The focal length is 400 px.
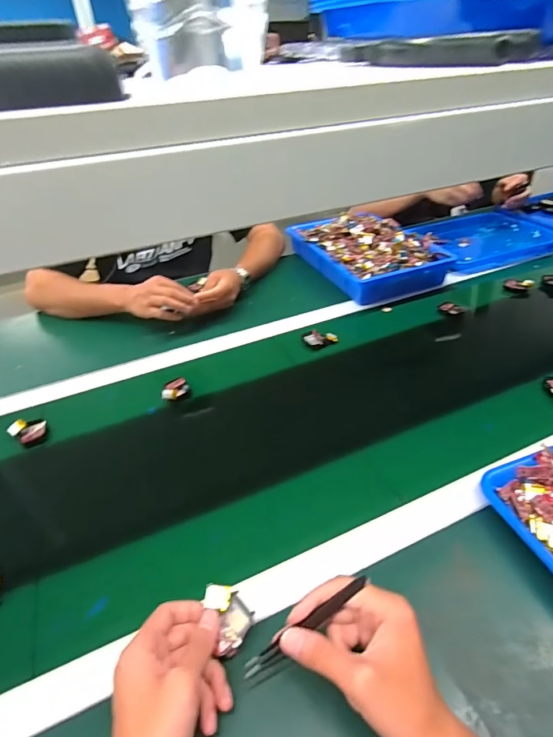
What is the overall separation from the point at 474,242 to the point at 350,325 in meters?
0.489

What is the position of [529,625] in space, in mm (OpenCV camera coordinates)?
(233, 236, 372)

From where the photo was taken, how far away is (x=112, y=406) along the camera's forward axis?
24.95 inches

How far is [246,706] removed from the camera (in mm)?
340

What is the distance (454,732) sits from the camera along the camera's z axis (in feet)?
0.878

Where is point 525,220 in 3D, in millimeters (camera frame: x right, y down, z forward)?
(673, -401, 1091)

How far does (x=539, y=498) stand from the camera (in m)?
0.439

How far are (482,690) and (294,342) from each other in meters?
0.532

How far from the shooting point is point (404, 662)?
0.945ft

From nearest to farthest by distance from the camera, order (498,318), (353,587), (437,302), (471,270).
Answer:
(353,587) → (437,302) → (471,270) → (498,318)

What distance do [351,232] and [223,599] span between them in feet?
2.639

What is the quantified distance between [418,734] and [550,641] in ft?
0.587

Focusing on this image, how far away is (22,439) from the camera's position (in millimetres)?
577

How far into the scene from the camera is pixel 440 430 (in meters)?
0.596

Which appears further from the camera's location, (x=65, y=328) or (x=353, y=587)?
(x=65, y=328)

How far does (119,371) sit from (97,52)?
1.880ft

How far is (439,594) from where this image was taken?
393mm

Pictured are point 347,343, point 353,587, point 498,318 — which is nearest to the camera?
point 353,587

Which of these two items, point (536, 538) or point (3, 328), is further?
point (3, 328)

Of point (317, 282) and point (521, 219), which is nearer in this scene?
point (317, 282)

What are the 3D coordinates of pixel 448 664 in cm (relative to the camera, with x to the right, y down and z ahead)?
(15.2, 26.0, 35.6)

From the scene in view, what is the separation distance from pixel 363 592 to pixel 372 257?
0.715m

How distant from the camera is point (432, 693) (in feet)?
0.926
